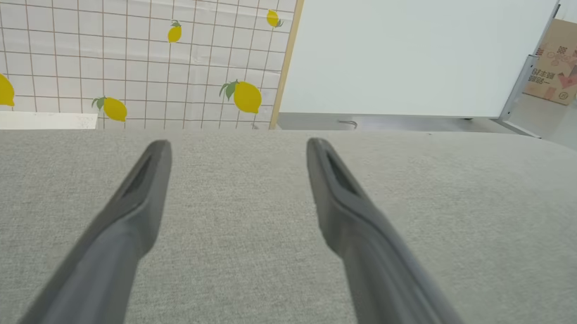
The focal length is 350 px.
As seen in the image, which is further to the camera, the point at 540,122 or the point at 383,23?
the point at 540,122

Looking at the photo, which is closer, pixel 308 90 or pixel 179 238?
pixel 179 238

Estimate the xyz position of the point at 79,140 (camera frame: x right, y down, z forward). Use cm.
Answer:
(-19.7, -1.9, 29.8)

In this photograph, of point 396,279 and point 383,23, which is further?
point 383,23

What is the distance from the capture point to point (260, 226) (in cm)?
24.9

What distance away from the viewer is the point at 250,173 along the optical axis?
0.30 m

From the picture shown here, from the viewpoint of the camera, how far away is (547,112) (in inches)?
85.43

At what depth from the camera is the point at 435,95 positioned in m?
1.42

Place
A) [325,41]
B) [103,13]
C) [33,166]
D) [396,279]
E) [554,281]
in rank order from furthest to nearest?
[325,41], [103,13], [554,281], [33,166], [396,279]

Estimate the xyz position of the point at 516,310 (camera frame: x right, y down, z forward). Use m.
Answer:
(0.138, 0.090, 0.244)

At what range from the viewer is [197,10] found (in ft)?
2.41

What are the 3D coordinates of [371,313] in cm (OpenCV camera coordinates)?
(1.7, 3.2, 8.1)

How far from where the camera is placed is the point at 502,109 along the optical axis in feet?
5.32

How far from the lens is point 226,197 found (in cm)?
26.6

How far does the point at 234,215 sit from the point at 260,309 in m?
0.07

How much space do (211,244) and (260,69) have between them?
2.354 feet

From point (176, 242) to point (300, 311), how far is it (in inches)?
3.26

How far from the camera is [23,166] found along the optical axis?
0.24 metres

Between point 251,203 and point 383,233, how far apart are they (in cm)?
18.6

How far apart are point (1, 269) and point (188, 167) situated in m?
0.15

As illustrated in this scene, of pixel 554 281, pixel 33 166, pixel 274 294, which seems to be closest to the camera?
pixel 274 294

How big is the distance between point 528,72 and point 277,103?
1.17 metres

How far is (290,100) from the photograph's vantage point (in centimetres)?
116.0
